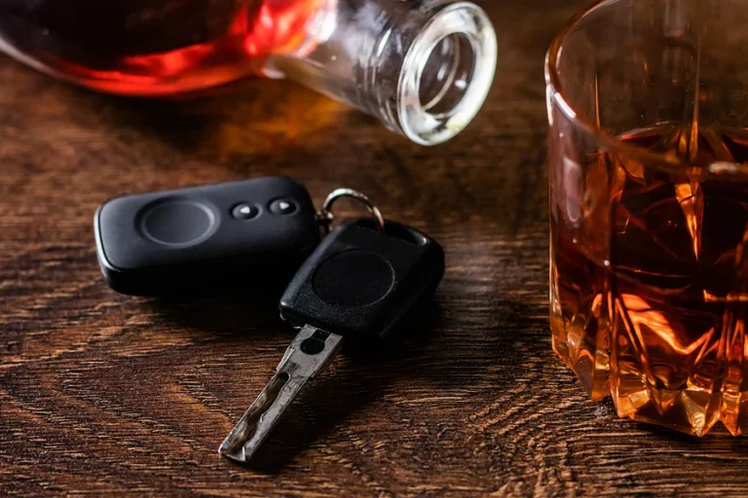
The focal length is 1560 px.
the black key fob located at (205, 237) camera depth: 0.353 metres.
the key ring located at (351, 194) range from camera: 0.366 metres.
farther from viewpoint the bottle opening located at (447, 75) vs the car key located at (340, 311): The bottle opening.
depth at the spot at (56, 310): 0.357 metres.
